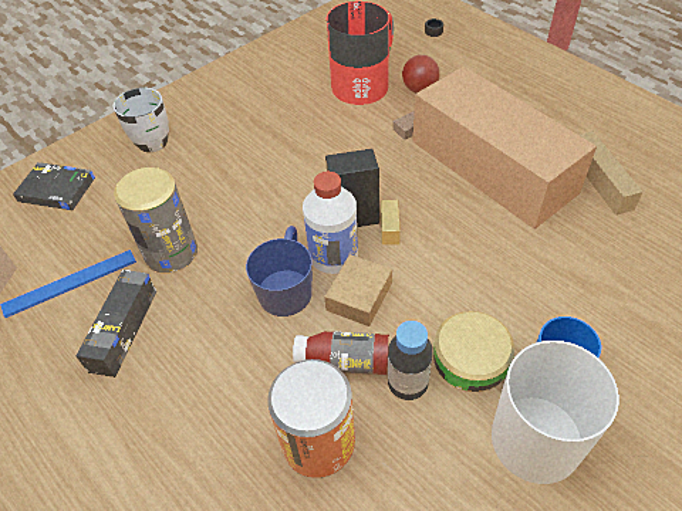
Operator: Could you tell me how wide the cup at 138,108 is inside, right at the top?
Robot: 61 mm.
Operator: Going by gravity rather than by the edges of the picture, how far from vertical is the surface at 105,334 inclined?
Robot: 89°.
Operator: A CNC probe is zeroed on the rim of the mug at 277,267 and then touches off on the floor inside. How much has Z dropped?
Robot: 55 mm.
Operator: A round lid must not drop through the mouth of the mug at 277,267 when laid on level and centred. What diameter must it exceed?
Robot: 72 mm.
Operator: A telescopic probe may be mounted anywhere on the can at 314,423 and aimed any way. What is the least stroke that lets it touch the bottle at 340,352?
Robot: 35 mm.
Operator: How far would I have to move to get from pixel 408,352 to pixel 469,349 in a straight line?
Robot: 93 mm.
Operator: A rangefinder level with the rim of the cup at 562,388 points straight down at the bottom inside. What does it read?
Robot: 111 mm.
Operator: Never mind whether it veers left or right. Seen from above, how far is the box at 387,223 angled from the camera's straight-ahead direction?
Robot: 4°.
